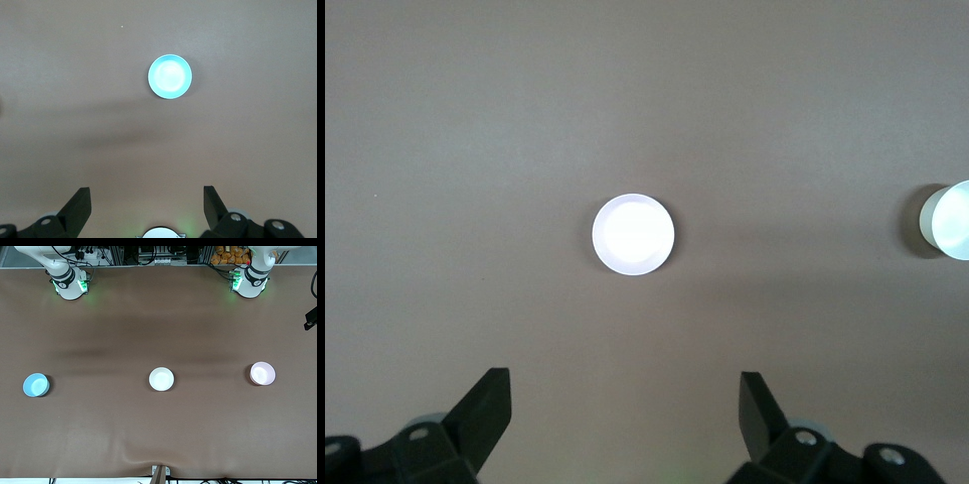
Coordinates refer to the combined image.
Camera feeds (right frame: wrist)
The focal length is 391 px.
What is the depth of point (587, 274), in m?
0.620
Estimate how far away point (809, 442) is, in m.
0.104
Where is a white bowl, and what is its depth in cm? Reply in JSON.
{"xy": [954, 221], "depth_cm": 57.7}
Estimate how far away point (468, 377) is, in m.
0.640
